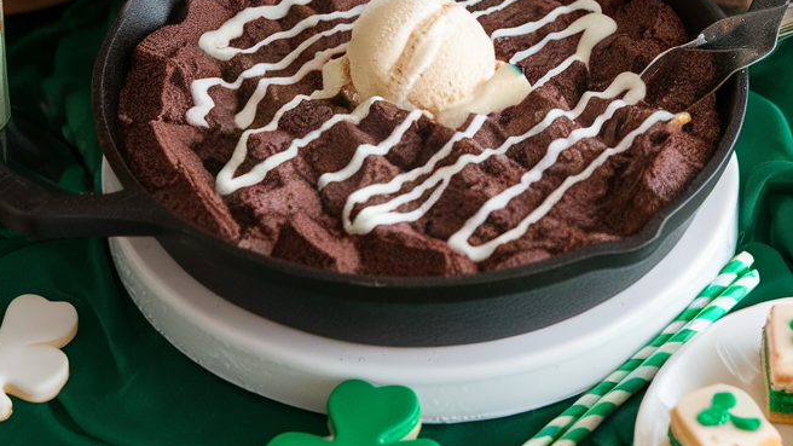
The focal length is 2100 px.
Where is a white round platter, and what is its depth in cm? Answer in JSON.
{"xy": [446, 364], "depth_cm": 78.8}
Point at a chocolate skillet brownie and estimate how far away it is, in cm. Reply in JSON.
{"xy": [399, 152], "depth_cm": 83.8}
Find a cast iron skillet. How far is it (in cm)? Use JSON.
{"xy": [389, 293], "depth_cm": 75.1}
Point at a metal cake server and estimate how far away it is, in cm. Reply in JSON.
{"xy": [773, 28], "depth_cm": 85.9}
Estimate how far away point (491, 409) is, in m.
0.800
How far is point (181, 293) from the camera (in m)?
0.818
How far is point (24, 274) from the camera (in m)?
0.864
